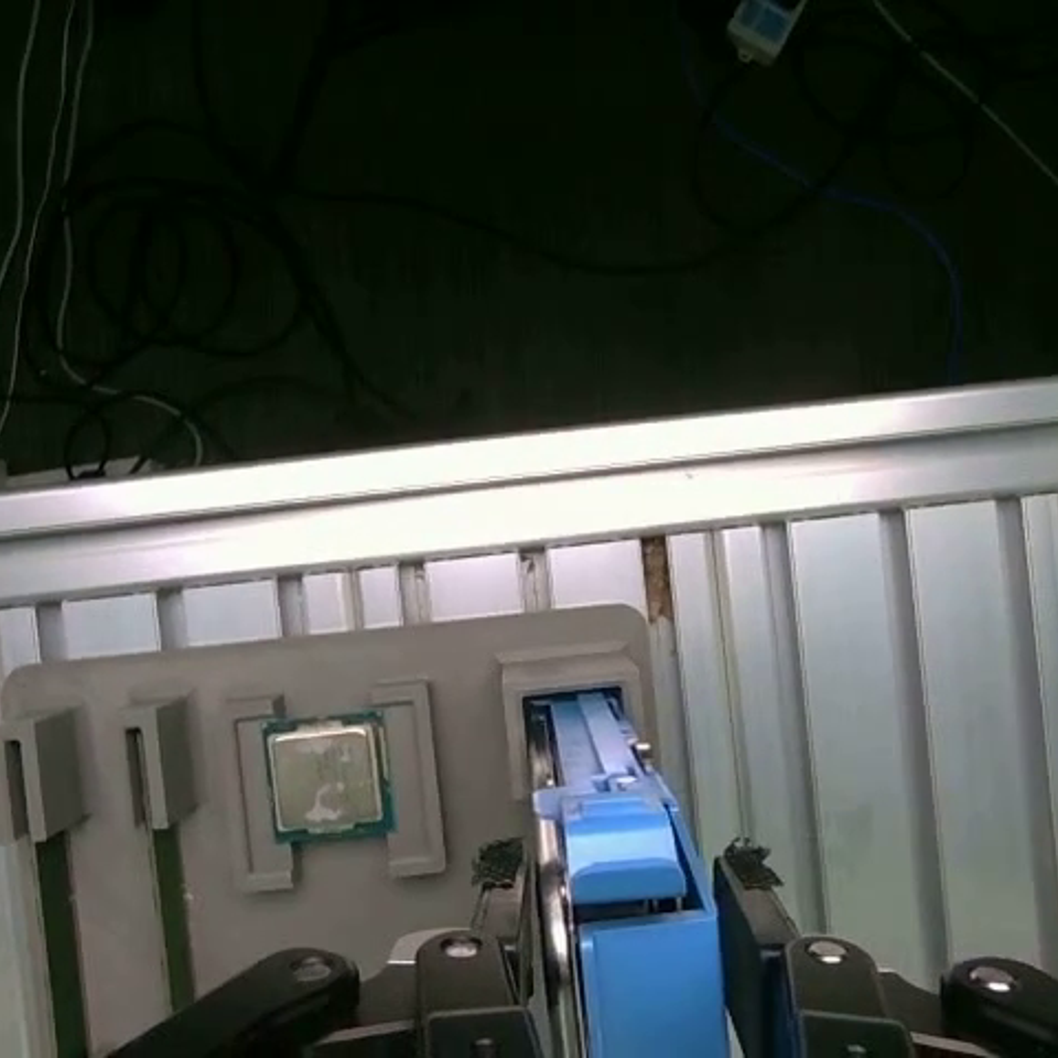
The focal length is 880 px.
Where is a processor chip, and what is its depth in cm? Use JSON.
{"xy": [325, 776], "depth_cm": 26.4}
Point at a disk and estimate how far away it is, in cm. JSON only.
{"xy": [618, 882], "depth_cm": 12.8}
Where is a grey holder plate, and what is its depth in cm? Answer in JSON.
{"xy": [474, 662], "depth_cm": 27.8}
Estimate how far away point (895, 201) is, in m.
1.120
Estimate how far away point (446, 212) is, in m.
1.106
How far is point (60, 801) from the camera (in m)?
0.260
